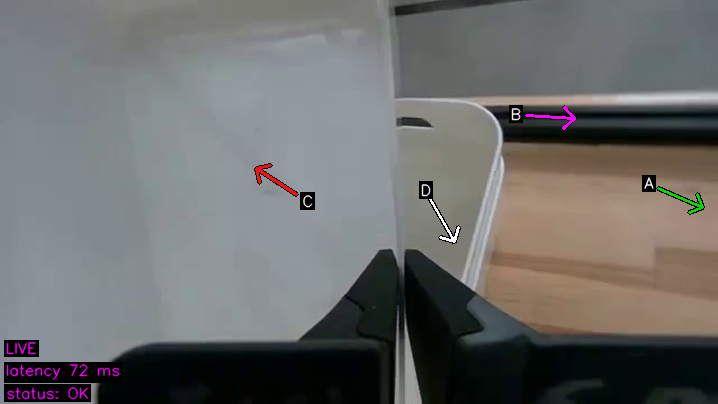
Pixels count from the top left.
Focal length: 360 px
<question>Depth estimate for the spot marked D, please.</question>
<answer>250 mm.</answer>
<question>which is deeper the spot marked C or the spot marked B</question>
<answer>The spot marked B.</answer>
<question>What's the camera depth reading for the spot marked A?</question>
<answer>212 mm.</answer>
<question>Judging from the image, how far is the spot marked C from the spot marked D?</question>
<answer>141 mm.</answer>
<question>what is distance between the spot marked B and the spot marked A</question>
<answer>89 mm.</answer>
